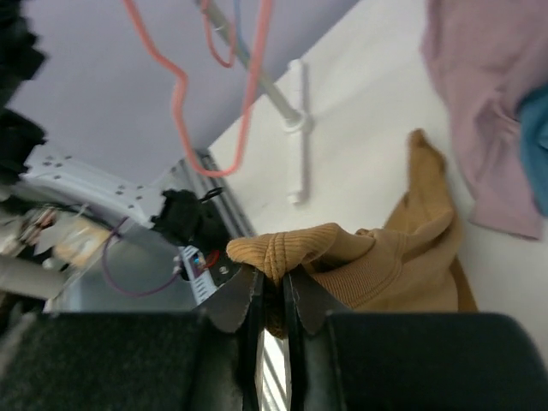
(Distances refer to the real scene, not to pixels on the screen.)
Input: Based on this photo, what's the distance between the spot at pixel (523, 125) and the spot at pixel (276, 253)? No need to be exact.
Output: Roughly 42 centimeters.
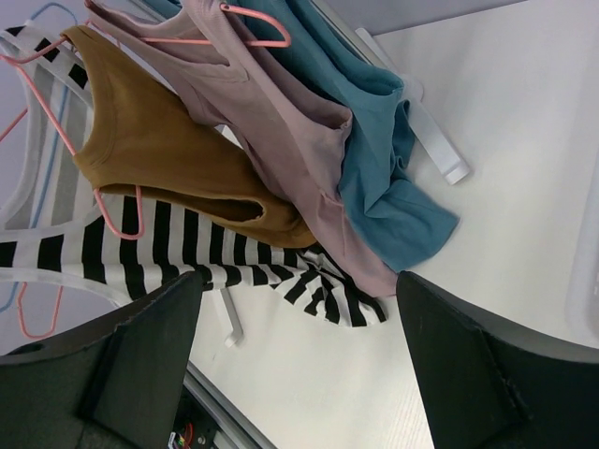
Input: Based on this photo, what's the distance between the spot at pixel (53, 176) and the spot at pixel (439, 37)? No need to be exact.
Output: Roughly 55 centimeters.
